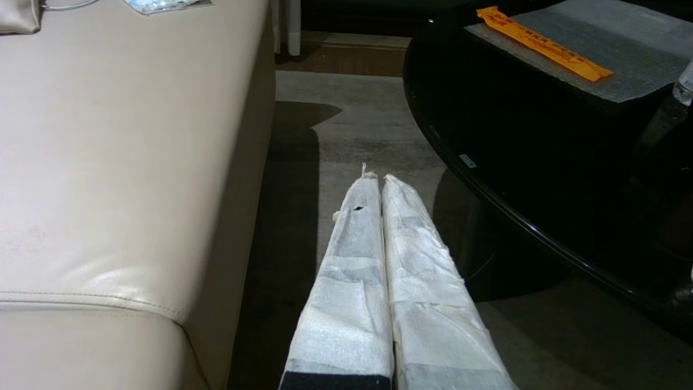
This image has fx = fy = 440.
If I'm looking through this camera, how far away is the sofa at (78,166)? Use m. Digits only.
0.468

Range to the table at (511,146)? Use m. Digits only.
0.557

What depth does the camera see the spot at (264,374) at? Use m. Digits only.
0.749

If you measured from the camera, would the spot at (32,127) or the spot at (111,288) be closer?
spot at (111,288)

Estimate how far from the lens the spot at (142,100) is. Use m. Digits only.
0.564

depth from camera for the spot at (169,384)
Use m. Digits only.
0.326

